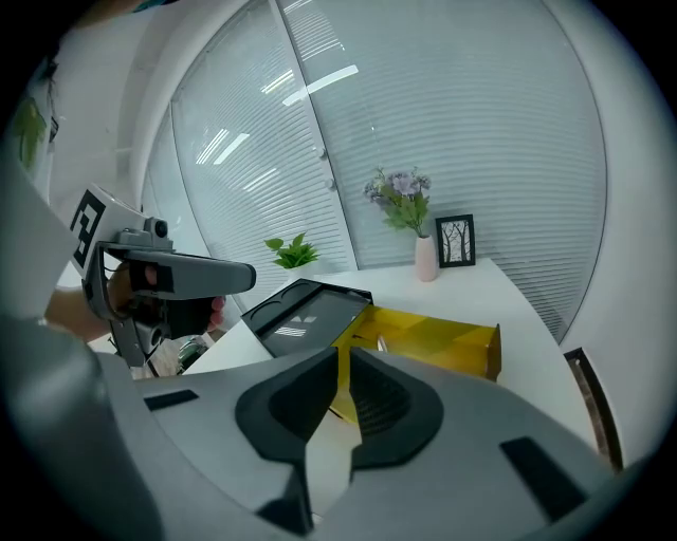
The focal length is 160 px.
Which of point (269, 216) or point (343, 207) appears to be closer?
point (343, 207)

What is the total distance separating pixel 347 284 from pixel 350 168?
395 millimetres

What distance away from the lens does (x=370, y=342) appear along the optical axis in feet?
0.937

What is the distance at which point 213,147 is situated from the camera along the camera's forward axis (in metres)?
0.603

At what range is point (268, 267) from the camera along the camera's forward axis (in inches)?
32.61

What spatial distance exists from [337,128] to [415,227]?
0.413 meters

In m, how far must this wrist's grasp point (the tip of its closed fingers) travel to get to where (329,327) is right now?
0.180

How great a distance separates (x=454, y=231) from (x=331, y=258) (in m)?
0.454

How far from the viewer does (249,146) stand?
54.2 centimetres

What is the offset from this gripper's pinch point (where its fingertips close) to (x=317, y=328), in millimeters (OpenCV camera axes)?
(-34, 57, 177)

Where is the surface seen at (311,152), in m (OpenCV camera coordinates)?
(-0.099, -0.408, 0.484)

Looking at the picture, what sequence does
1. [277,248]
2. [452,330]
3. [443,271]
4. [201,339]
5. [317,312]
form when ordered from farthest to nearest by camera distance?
[201,339]
[277,248]
[443,271]
[317,312]
[452,330]

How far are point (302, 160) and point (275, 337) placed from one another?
1.886ft

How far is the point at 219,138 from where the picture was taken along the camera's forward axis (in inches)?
22.31

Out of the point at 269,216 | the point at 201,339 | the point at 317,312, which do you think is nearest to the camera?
the point at 317,312

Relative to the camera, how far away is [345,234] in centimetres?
57.1

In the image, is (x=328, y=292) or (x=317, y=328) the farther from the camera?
(x=328, y=292)

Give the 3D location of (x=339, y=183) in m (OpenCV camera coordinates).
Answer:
(-0.003, -0.297, 0.515)

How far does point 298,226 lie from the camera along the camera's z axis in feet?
2.106

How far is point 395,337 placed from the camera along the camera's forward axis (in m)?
0.281

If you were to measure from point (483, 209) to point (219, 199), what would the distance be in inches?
47.83

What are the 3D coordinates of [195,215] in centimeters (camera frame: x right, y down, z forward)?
(-107.1, -39.9, 91.0)

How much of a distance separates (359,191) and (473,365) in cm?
54.2

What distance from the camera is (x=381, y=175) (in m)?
0.363

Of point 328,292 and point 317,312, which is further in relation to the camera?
point 328,292

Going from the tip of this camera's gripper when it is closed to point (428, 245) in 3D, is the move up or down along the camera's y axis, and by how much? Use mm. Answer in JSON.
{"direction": "up", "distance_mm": 113}

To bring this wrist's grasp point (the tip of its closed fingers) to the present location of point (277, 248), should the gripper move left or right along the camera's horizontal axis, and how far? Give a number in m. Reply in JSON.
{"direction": "left", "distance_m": 0.205}
